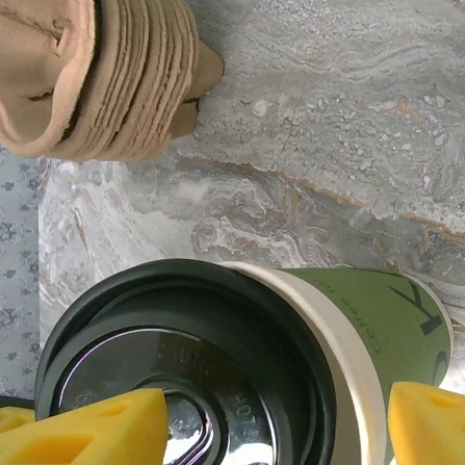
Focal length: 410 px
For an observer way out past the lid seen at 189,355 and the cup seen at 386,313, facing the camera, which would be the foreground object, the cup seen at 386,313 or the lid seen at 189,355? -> the cup
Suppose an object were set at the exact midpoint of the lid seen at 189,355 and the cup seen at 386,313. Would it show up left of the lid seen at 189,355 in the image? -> no
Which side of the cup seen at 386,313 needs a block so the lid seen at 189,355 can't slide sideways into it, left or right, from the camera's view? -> left
